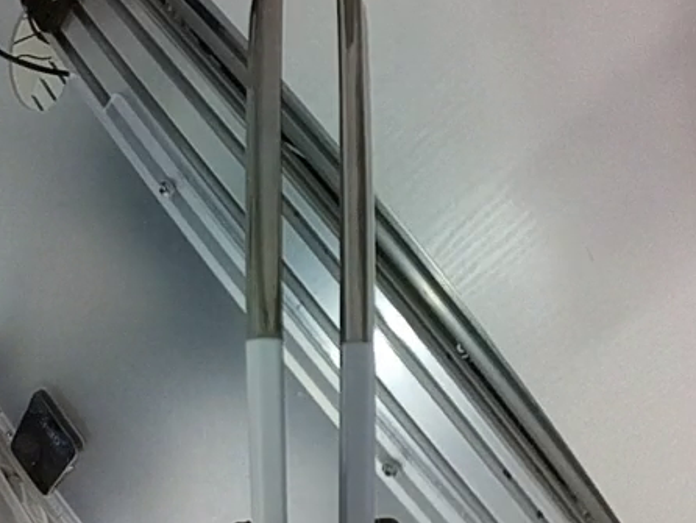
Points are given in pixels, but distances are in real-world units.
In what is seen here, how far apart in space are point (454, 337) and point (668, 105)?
179 millimetres

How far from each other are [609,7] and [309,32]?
6.74 inches

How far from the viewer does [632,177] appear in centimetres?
25.1

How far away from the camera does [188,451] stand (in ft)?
1.362

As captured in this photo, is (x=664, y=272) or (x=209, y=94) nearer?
(x=664, y=272)

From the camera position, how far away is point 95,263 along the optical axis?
40.6 centimetres

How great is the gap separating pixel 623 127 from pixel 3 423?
2.323ft

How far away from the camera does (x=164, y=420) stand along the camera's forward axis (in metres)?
0.416

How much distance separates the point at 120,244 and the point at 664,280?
37.0 centimetres

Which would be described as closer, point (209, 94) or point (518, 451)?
point (518, 451)

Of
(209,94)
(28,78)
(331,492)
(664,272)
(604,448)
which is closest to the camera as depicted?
(664,272)

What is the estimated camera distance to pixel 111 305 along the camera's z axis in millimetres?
409

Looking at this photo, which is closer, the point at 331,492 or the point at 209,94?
the point at 209,94

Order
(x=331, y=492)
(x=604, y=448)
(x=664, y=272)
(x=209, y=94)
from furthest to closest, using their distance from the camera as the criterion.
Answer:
(x=331, y=492) > (x=209, y=94) > (x=604, y=448) > (x=664, y=272)

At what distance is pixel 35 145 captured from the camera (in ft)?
1.339

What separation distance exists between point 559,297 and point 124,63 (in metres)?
0.328

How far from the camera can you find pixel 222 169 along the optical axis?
1.094 feet

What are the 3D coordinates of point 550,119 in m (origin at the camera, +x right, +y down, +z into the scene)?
(0.106, -0.074, 0.262)

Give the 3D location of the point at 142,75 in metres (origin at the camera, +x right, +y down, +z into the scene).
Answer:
(-0.142, -0.131, 0.342)

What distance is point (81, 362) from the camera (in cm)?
44.6

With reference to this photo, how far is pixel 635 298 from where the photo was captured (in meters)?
0.264

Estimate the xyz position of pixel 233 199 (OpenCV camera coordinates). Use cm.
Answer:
(-7.3, -4.0, 33.6)

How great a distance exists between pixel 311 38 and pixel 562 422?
0.274 metres
